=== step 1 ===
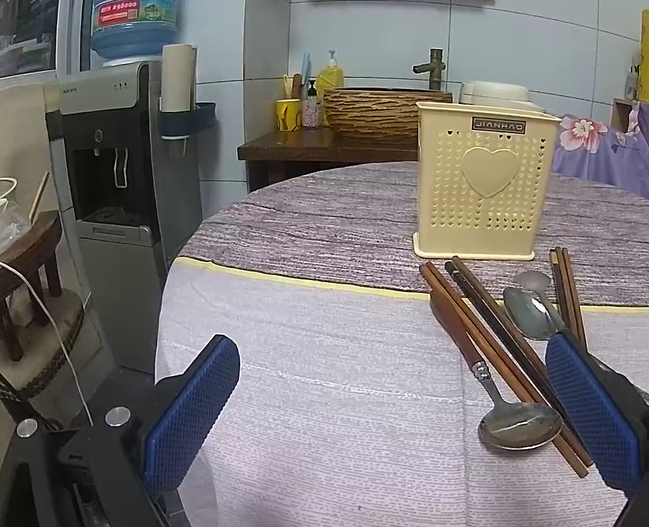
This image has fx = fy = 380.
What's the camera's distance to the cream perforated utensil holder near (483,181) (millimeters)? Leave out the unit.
338

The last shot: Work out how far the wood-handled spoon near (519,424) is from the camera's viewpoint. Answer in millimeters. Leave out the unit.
178

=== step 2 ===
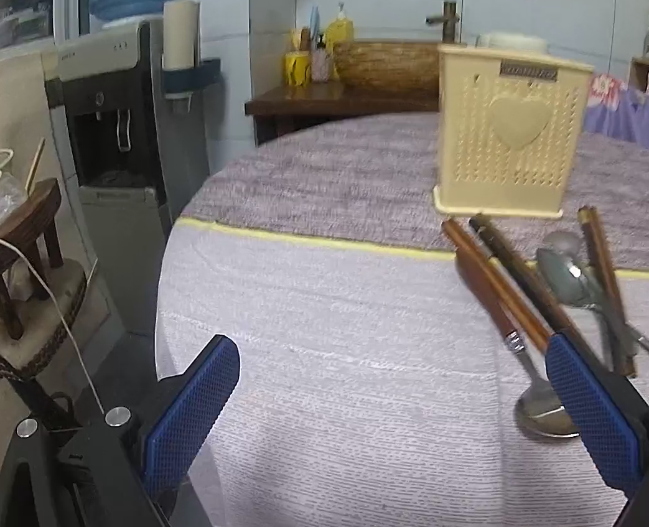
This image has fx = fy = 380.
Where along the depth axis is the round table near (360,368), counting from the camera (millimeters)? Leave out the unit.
209

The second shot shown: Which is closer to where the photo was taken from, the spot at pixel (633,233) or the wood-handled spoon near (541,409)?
wood-handled spoon near (541,409)

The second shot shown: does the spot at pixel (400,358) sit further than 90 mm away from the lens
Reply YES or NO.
YES.

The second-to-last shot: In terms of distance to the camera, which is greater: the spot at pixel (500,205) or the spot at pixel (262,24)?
spot at pixel (262,24)

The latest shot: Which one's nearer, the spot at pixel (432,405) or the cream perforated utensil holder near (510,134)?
spot at pixel (432,405)

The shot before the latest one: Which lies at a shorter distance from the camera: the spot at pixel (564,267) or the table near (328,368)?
table near (328,368)

